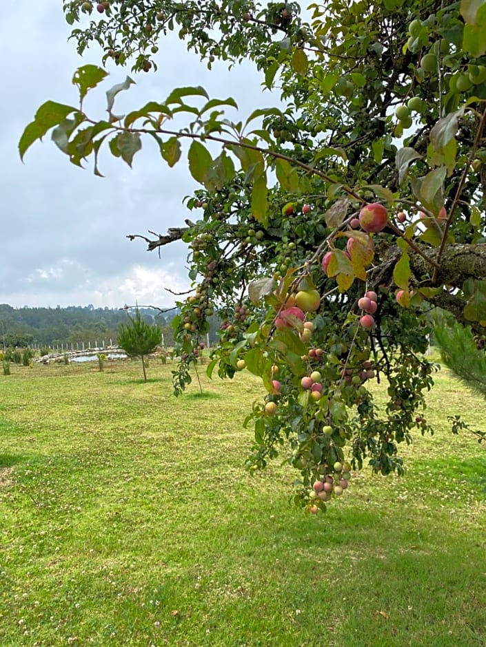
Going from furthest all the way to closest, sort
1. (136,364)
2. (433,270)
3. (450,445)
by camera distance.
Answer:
(136,364), (450,445), (433,270)

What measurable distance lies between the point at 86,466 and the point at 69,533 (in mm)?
1709

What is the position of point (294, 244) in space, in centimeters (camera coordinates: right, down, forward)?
(18, -29, 156)

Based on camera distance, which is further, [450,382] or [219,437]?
[450,382]

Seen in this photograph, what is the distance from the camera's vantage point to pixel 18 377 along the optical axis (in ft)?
45.5

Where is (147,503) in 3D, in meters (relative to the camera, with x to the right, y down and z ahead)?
(-0.85, 1.61, 3.84)

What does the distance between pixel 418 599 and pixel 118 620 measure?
5.38ft

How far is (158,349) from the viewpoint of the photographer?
605 inches

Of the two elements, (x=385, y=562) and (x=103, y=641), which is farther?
(x=385, y=562)

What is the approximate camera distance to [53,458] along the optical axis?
16.9ft

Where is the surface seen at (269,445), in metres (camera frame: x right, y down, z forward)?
(0.12, 0.57, 2.01)

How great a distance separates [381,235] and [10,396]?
407 inches

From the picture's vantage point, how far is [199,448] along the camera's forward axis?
560 cm

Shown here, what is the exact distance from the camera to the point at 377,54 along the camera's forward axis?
4.81ft

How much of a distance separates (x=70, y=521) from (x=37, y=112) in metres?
3.79

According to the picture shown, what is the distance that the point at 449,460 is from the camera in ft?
16.9

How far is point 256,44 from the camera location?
2.15 m

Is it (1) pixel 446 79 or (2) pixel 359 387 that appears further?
(2) pixel 359 387

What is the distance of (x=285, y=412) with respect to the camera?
64.6 inches

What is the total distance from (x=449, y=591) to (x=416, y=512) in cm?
127

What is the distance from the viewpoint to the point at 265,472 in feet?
15.5

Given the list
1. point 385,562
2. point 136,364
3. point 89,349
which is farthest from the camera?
point 89,349

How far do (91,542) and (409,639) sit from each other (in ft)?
7.20
